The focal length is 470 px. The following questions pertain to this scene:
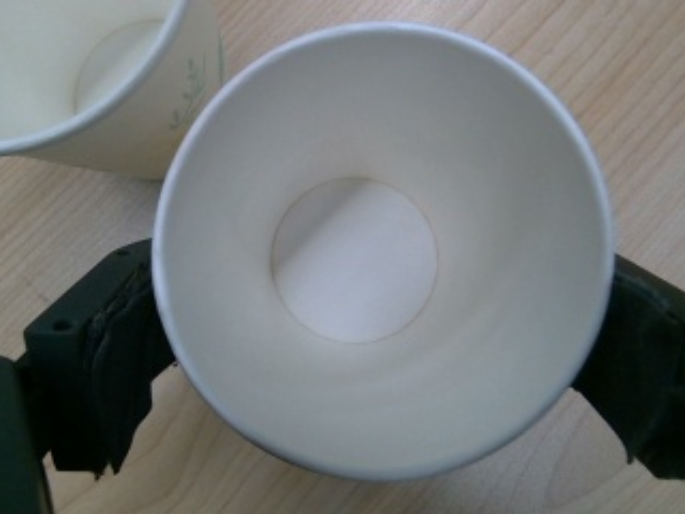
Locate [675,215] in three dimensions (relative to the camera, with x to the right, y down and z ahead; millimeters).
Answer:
(107, -13, 157)

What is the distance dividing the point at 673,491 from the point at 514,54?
0.490 feet

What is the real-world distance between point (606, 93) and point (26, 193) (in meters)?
0.197

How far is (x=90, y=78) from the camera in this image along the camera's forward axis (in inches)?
6.01

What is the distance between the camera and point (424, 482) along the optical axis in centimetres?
15.4

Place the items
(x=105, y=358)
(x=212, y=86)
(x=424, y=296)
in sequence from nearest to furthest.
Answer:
1. (x=105, y=358)
2. (x=212, y=86)
3. (x=424, y=296)

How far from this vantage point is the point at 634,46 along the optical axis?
0.520 ft

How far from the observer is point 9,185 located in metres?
0.151

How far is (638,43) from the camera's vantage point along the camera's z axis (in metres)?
0.158

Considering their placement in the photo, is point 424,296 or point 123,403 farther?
point 424,296

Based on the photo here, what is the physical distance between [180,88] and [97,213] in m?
0.082

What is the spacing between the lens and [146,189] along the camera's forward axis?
0.152 m

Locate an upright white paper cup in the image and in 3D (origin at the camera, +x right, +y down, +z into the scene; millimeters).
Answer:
(384, 247), at (13, -3, 153)

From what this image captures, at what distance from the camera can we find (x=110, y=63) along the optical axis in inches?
6.02

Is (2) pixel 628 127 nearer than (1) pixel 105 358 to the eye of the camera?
No

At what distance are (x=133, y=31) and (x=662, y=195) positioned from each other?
0.604ft

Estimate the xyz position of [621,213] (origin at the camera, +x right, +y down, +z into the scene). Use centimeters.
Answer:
(9.0, -1.4, 15.7)

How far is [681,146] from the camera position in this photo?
15.8cm
